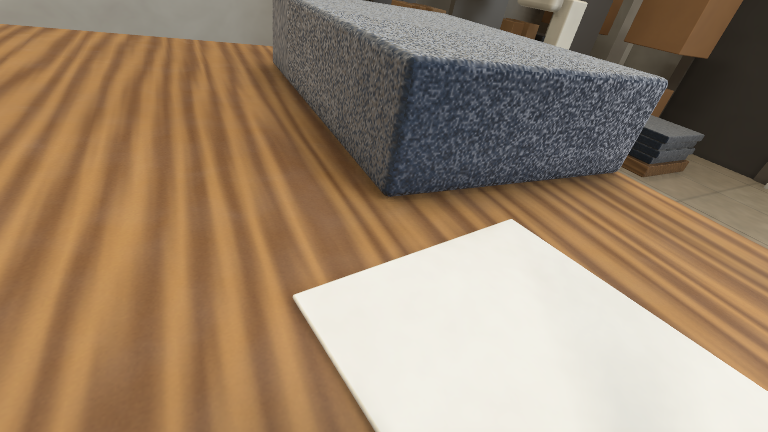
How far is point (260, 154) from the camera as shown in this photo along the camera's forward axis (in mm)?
442

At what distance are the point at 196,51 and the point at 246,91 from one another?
0.915 feet

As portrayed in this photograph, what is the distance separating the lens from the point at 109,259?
266 mm

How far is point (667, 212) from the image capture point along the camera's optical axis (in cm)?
49.9

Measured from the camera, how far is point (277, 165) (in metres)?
0.426

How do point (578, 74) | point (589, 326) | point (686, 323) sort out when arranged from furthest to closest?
point (578, 74)
point (686, 323)
point (589, 326)

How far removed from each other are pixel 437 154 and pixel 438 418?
0.264m

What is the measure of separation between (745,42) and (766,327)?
14.550ft

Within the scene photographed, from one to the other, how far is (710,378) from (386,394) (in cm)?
23.9

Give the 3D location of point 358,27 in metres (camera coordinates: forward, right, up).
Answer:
(0.421, -0.029, 0.218)

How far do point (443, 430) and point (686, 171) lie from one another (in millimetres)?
4020

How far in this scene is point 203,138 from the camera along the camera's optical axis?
0.453 meters

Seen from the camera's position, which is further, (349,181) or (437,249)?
(349,181)

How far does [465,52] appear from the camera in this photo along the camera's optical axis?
0.391m

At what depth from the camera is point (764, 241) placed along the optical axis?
228.5 cm

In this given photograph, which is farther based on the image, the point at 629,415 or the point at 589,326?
the point at 589,326

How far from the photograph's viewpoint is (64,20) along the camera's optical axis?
7.817 ft

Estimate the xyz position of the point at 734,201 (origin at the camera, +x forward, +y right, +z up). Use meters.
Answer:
(2.782, 2.679, 0.111)

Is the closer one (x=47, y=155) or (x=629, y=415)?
(x=629, y=415)

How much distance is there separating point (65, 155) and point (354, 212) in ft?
0.983

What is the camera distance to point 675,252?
0.412m

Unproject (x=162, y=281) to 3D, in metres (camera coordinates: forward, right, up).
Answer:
(0.257, -0.157, -0.046)

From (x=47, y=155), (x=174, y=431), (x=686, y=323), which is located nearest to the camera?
(x=174, y=431)
